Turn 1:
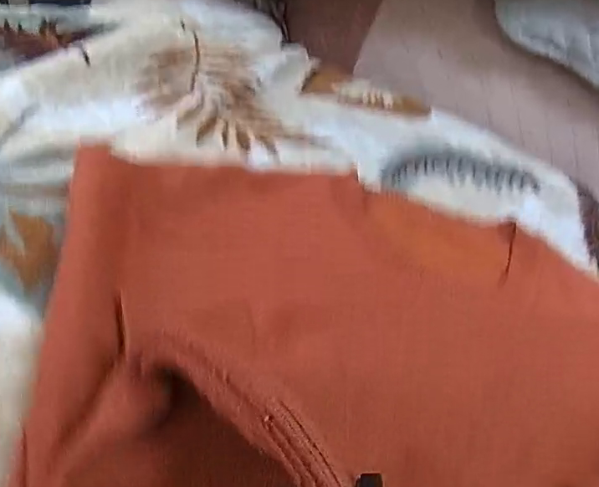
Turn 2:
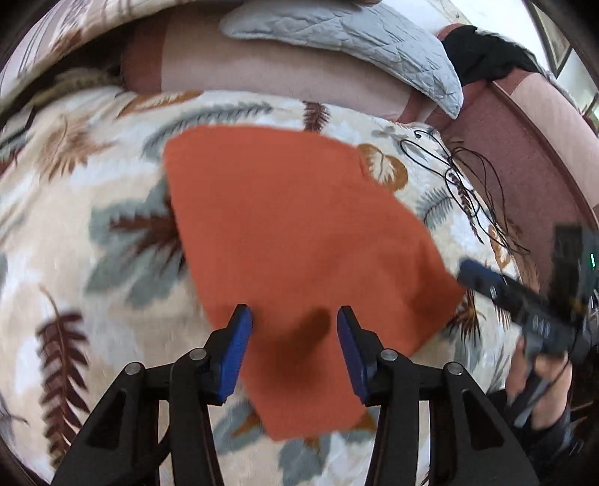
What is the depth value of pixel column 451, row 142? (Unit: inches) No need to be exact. Approx. 24 inches.
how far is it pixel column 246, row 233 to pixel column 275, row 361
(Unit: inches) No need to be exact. Approx. 4 inches.
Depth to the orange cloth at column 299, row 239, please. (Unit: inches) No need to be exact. Approx. 7 inches.
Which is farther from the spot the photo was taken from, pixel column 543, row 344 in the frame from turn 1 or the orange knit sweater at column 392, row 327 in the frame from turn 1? Pixel column 543, row 344 in the frame from turn 1.
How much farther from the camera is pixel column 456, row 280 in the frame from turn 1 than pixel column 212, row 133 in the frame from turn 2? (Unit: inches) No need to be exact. 4 inches.
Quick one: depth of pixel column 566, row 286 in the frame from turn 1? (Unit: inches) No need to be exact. Approx. 14 inches.
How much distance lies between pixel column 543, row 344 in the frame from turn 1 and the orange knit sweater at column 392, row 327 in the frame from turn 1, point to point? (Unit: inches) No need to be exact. Approx. 5 inches.
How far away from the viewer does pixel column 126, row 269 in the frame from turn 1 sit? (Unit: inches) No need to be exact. Approx. 8 inches.
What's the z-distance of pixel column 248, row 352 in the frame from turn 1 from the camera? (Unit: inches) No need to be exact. Approx. 8 inches.
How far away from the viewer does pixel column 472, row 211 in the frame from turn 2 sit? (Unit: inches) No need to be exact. Approx. 17 inches.
